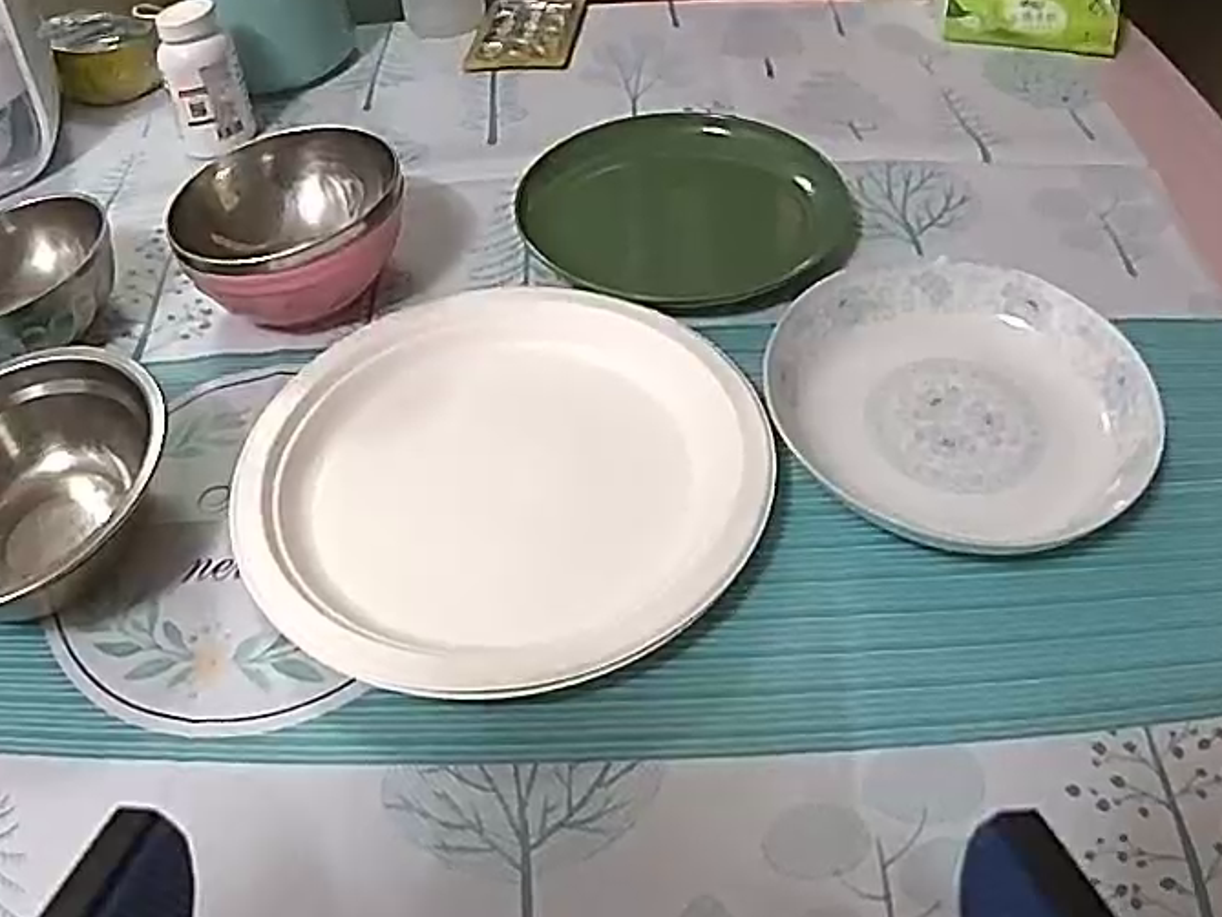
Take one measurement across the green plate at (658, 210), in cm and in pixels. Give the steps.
Real span ~ 17.9 cm
Edges: (514, 212), (855, 212)
Span in the image = 855 - 514 = 341 px
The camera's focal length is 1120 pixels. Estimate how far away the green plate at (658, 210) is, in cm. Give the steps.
Distance = focal length * real span / span in the image = 1120 * 17.9 / 341 = 58.8 cm
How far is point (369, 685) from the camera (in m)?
0.415
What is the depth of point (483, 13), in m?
0.761
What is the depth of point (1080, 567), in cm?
42.1
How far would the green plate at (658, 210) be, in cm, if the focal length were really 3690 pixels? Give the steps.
Distance = focal length * real span / span in the image = 3690 * 17.9 / 341 = 193.7 cm
